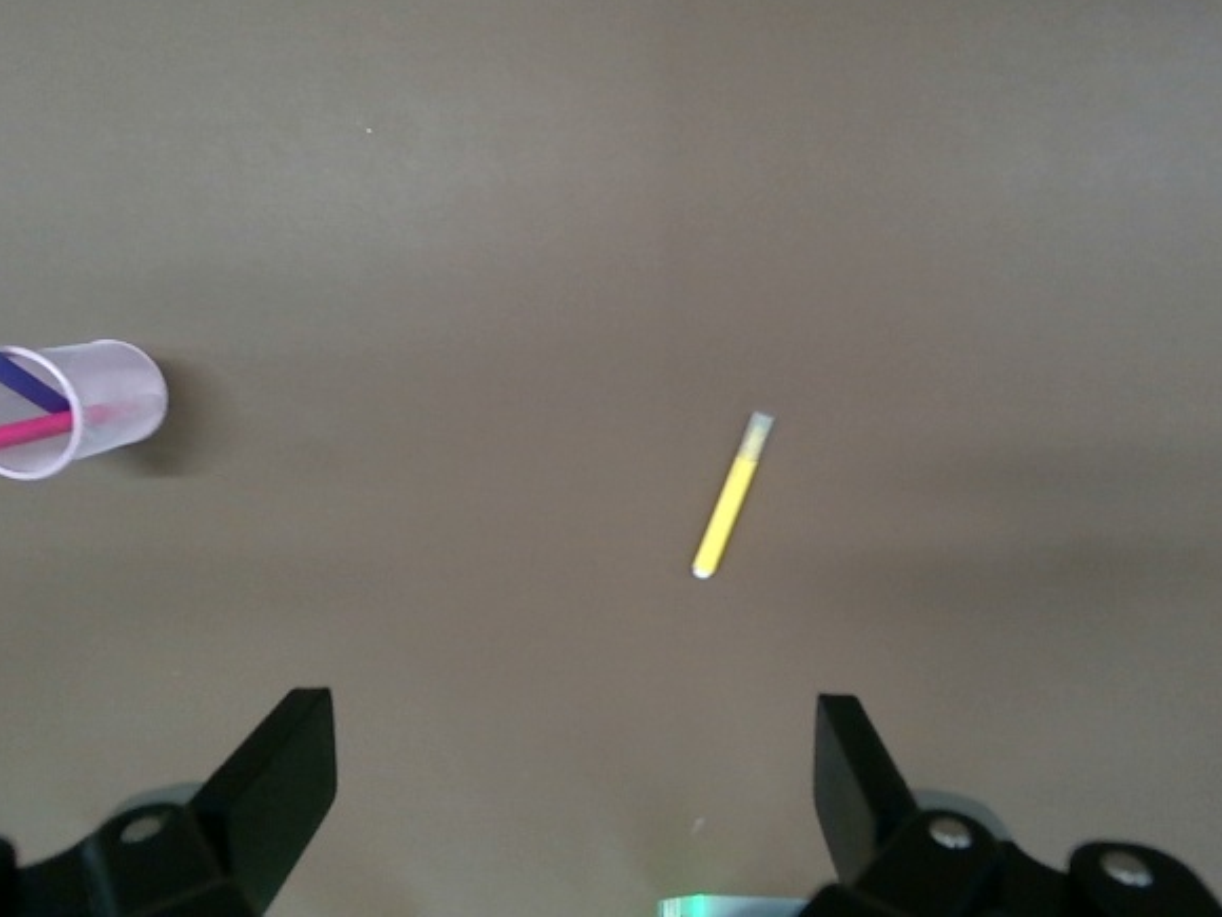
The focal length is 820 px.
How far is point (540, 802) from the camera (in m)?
0.673
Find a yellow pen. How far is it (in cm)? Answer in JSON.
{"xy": [730, 498], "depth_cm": 60.8}
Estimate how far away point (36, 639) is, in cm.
67.6
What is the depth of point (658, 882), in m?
0.679
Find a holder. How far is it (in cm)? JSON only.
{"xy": [85, 410], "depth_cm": 53.9}
